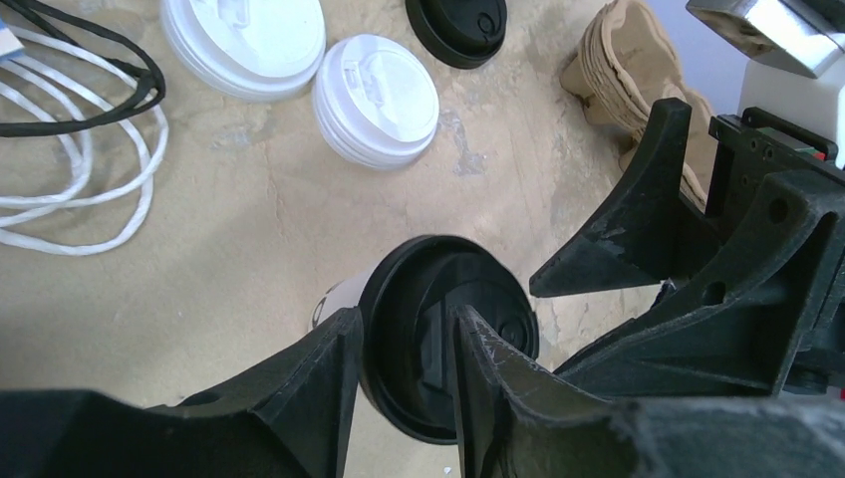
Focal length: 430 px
* **fingertips to the black lid near (458, 25) along approach axis:** 25.5 centimetres.
* **lateral correction for the black lid near (458, 25):** Right.
